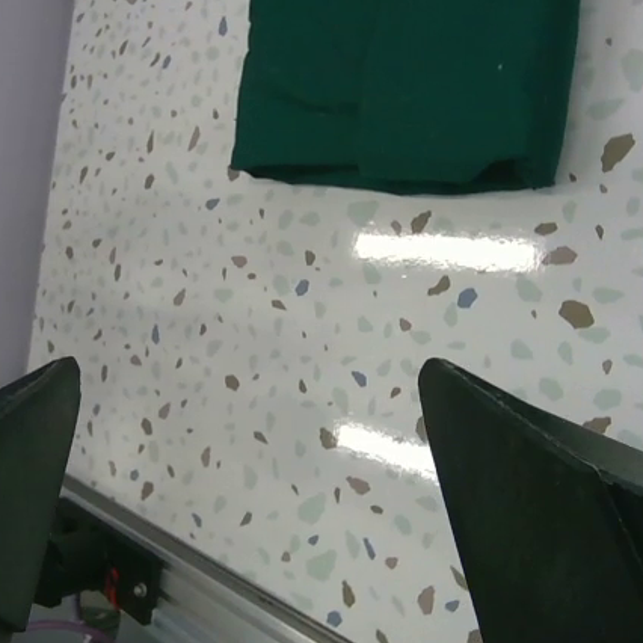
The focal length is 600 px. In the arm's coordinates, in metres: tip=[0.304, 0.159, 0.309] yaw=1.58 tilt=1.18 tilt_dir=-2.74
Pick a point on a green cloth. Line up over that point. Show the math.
Green cloth: at (409, 62)
Where the gripper would land: (577, 381)
Error right in the image ≈ -0.068 m
Error up in the image ≈ 0.209 m
Image right, in the arm's axes = (cos(yaw), sin(yaw)) = (cos(1.58), sin(1.58)) = (-0.009, 1.000)
Image up, in the arm's axes = (-sin(yaw), cos(yaw)) = (-1.000, -0.009)
Move = error right × image right + error up × image up = -0.068 × (-0.009, 1.000) + 0.209 × (-1.000, -0.009) = (-0.208, -0.070) m
New position = tip + move = (0.304, 0.159) + (-0.208, -0.070) = (0.096, 0.089) m
Distance to move = √((-0.208)² + (-0.070)²) = 0.219 m
Lined up before the move (within 0.02 m)? 0.219 ≥ 0.02, so no
